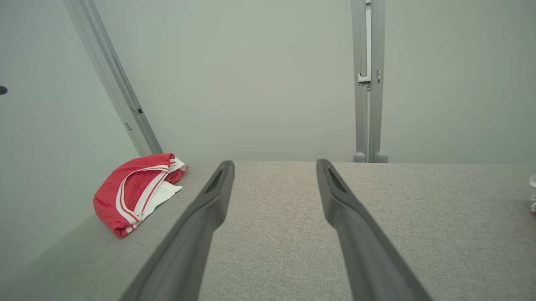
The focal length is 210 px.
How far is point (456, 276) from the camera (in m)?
0.20
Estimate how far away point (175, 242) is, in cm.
6.4
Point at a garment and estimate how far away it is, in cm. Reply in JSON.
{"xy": [134, 188], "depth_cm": 44.4}
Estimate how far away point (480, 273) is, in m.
0.19
